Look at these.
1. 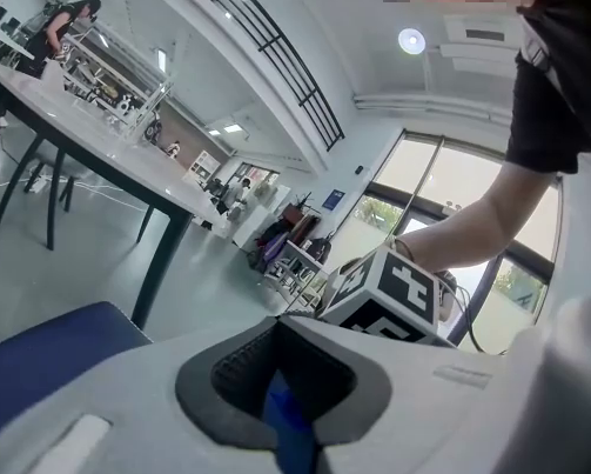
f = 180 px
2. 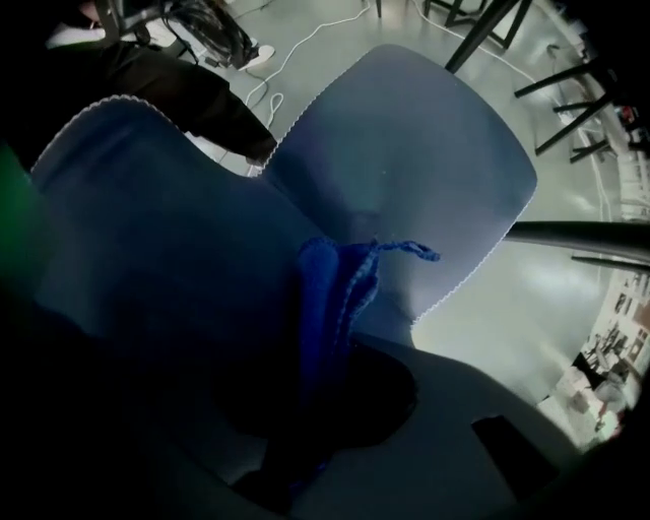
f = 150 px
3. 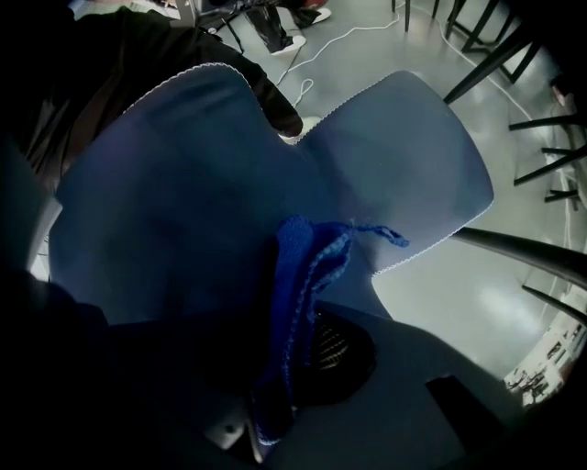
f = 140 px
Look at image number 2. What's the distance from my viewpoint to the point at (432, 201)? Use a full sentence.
The point at (432, 201) lies at roughly 0.18 meters from the camera.
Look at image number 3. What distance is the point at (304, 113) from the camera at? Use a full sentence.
The distance between the lens and the point at (304, 113) is 0.68 meters.
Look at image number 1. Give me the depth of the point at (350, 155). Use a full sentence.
Measured from the camera, the point at (350, 155) is 3.83 meters away.
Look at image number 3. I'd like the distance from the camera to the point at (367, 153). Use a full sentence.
The image puts the point at (367, 153) at a depth of 0.25 meters.
